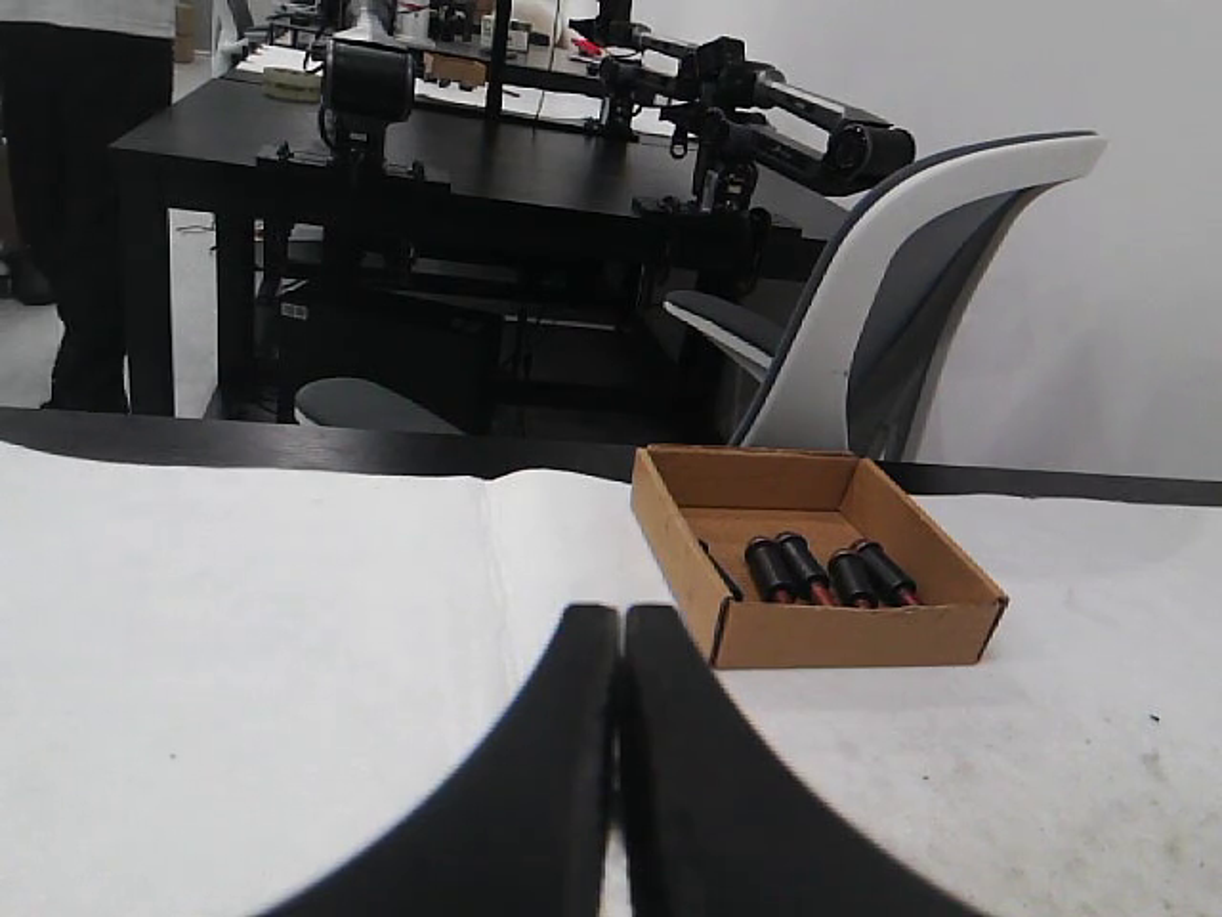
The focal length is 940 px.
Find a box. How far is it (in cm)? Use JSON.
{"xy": [718, 497], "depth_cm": 58.6}
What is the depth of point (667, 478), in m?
0.572
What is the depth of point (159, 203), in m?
1.184
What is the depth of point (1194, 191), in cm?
100.4
